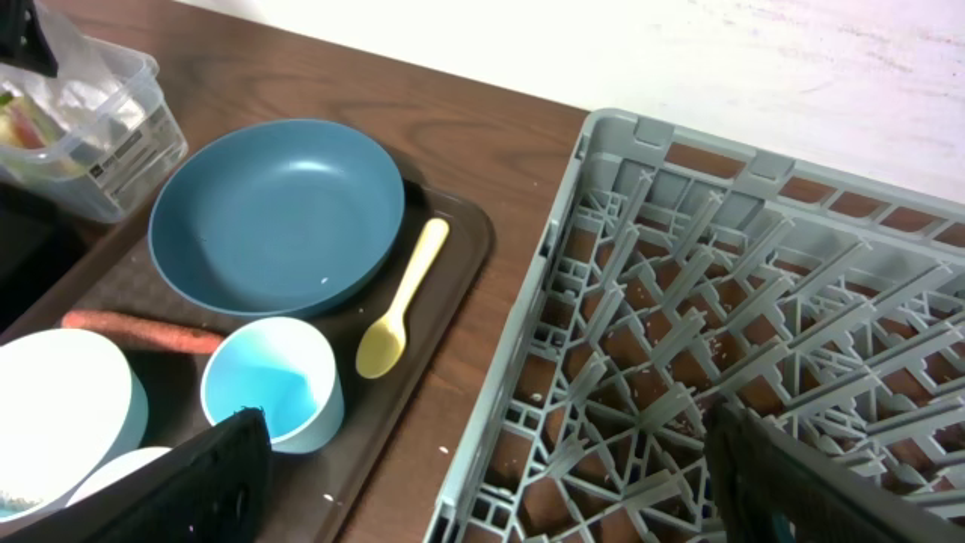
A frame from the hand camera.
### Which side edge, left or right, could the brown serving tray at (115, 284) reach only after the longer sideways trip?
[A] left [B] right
[B]

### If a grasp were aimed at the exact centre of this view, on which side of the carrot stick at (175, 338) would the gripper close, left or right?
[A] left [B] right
[B]

